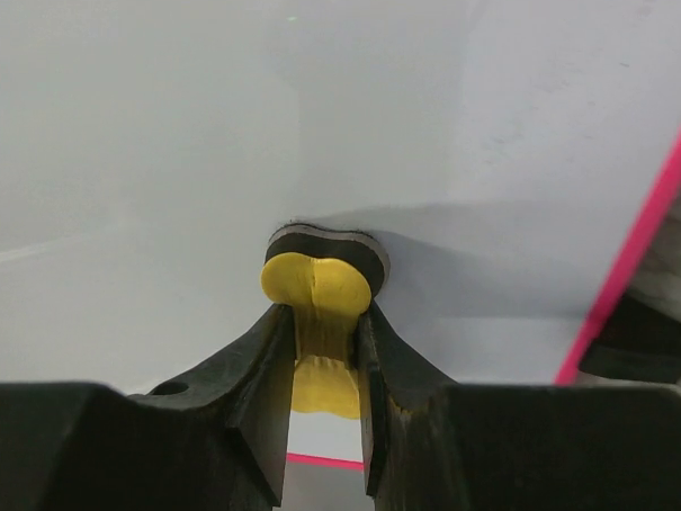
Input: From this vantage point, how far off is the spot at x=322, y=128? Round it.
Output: approx. 12 cm
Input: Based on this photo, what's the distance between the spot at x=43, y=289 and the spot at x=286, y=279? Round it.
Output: approx. 10 cm
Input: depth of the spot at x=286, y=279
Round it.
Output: approx. 12 cm
